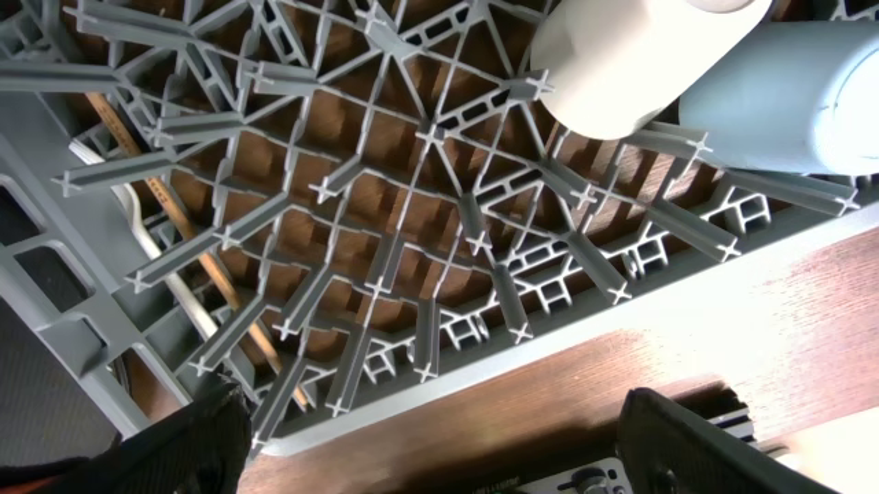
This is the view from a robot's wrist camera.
* **the cream cup at (632, 55) approach depth from the jaw tips (cm):** 12.1
* **the blue cup at (783, 95) side relative to gripper (left/right):** right
* **required vertical gripper shift to the blue cup at (783, 95), wrist frame (cm; count up as positive):** 5.1
* **gripper lateral delta to the cream cup at (632, 55) (cm; count right as positive):** 7.8
